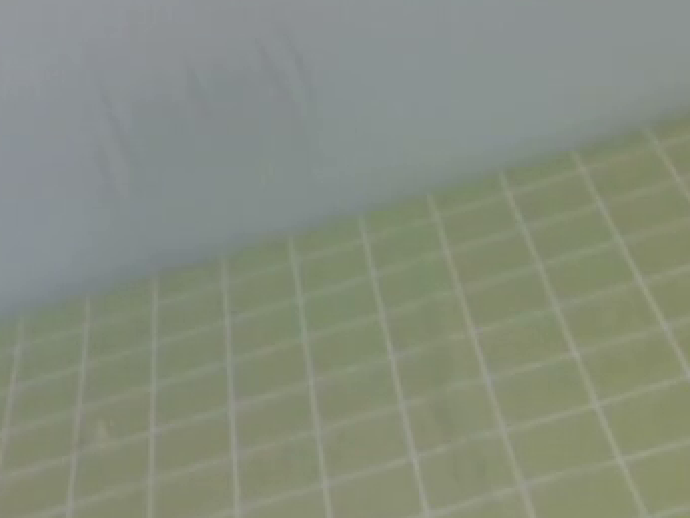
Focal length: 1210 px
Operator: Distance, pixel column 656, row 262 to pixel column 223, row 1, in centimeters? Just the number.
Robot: 28.6
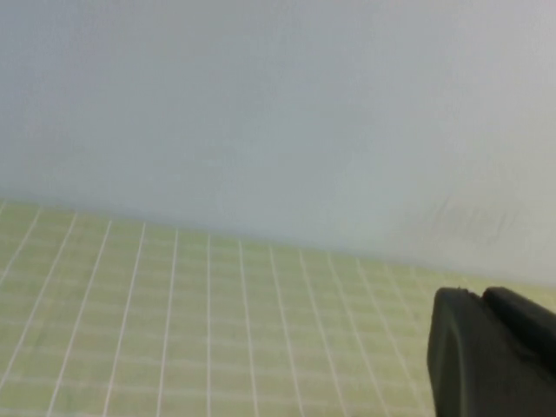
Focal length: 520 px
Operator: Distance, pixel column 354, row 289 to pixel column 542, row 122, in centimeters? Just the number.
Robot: 36.1
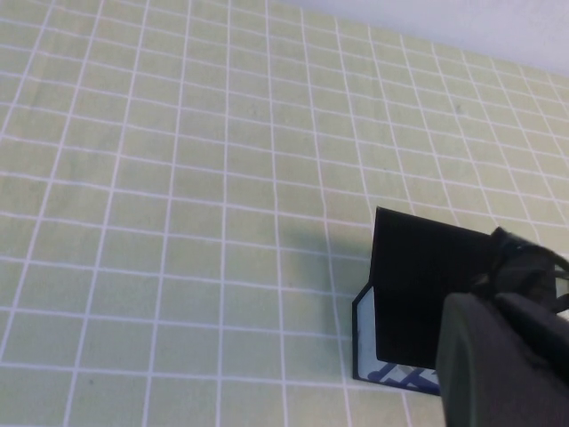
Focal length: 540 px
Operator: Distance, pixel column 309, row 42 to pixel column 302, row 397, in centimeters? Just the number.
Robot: 46.3
